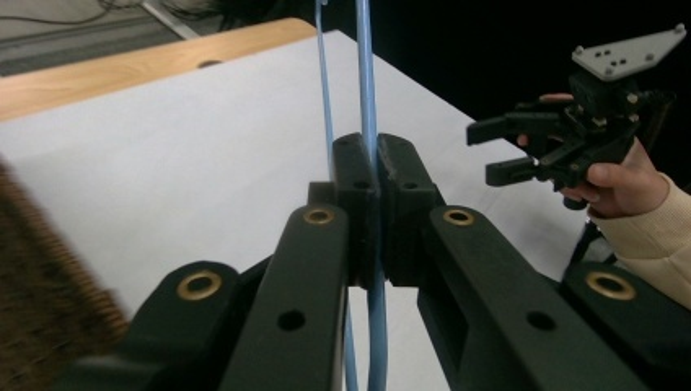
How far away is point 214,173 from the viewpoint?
0.36 metres

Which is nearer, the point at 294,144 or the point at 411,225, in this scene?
the point at 411,225

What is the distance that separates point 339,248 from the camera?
0.228 feet

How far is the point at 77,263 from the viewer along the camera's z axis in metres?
0.16

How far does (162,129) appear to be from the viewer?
1.233ft

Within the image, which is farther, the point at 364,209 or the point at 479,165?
the point at 479,165

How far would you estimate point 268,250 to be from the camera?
317 mm

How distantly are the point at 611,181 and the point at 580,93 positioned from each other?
0.08 m

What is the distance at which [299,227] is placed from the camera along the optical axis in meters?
0.08

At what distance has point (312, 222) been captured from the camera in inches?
3.05

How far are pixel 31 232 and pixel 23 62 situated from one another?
5.335 feet

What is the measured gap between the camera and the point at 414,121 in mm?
514

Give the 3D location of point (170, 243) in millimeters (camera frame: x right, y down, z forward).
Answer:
(-147, 40, 296)

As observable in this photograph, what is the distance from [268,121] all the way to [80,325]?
10.94 inches

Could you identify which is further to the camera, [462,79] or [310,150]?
[462,79]

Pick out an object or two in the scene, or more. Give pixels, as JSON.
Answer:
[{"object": "blue hanger", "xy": [364, 72]}]

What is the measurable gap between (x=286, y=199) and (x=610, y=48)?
321mm

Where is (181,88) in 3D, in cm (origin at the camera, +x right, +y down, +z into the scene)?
(-19.9, -13.0, 42.7)
